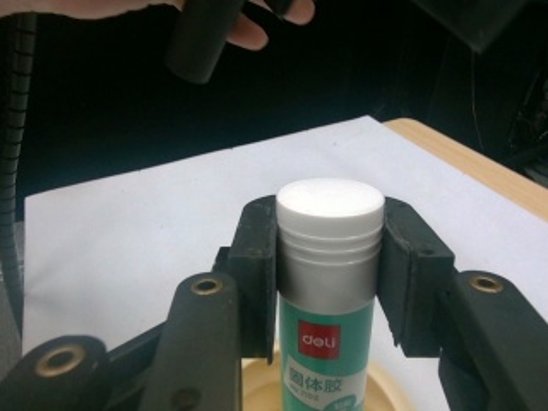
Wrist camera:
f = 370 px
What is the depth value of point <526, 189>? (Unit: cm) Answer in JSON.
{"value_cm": 47.0}

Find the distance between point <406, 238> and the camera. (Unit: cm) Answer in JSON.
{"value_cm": 8.1}

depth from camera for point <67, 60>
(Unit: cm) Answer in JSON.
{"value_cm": 107.4}

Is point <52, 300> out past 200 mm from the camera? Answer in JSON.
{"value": true}

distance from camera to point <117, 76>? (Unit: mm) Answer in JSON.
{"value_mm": 1133}

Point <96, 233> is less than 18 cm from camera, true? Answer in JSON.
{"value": false}

